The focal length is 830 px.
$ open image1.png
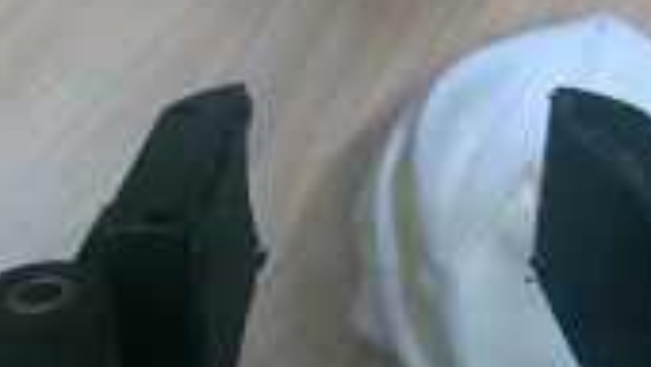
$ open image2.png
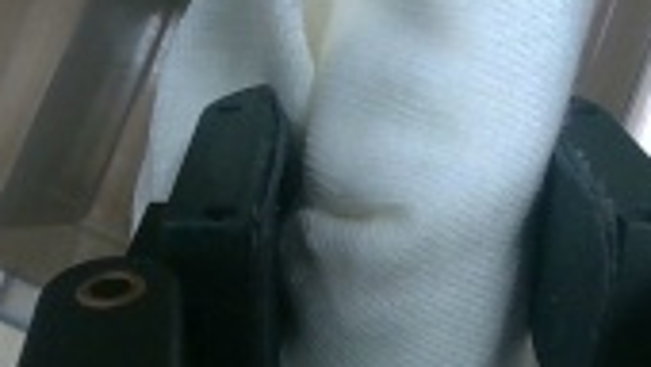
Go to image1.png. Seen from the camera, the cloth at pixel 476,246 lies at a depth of 15.6 centimeters.
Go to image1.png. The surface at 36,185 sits 19.6 centimeters from the camera.
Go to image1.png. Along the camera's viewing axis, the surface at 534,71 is 16.0 centimeters out.
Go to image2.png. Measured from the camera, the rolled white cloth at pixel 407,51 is 9.1 centimeters away.
